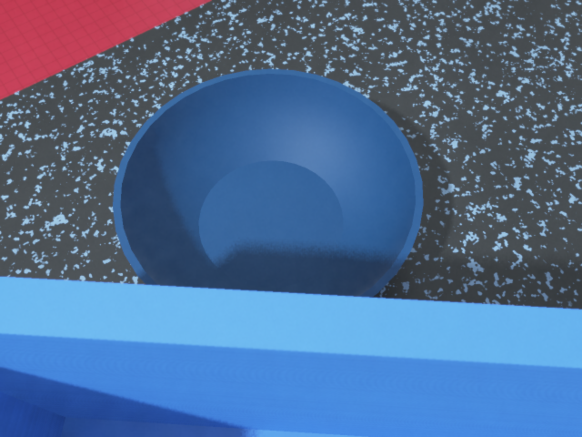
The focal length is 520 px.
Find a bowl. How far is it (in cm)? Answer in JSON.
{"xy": [269, 188], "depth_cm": 24.5}
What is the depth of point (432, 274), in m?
0.229
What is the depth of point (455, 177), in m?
0.254
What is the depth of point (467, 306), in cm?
9.7
